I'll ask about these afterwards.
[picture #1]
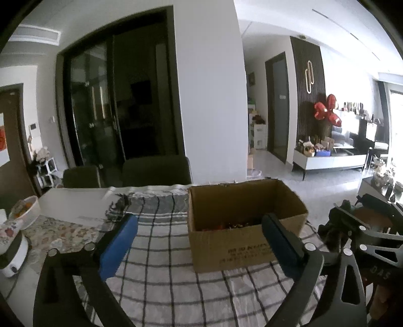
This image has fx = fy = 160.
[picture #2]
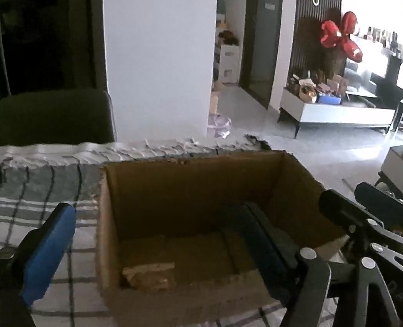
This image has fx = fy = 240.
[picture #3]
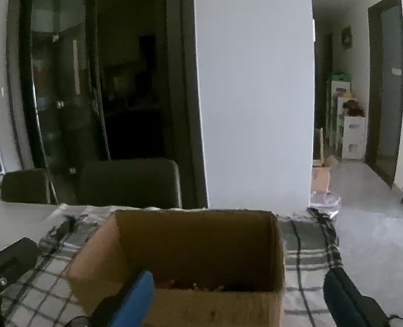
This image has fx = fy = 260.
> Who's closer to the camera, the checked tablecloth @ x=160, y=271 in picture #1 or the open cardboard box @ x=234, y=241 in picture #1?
the open cardboard box
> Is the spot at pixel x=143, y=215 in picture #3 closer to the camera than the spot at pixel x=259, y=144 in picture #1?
yep
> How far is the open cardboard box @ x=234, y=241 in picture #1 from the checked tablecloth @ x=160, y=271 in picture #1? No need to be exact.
0.2 meters
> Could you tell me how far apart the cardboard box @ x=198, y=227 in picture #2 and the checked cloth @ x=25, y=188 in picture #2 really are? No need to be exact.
0.3 meters
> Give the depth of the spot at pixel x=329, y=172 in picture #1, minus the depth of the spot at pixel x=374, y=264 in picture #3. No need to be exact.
0.8 meters
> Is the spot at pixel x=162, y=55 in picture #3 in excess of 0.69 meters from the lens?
yep
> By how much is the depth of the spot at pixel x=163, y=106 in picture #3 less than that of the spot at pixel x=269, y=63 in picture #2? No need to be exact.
1.0 meters
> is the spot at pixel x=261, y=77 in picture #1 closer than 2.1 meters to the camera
nope
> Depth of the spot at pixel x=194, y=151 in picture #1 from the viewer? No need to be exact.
1.4 meters
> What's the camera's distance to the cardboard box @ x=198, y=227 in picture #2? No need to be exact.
0.3 meters
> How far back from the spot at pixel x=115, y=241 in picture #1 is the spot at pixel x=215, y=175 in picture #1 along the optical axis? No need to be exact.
1.4 meters
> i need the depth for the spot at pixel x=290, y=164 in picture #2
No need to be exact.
0.3 meters
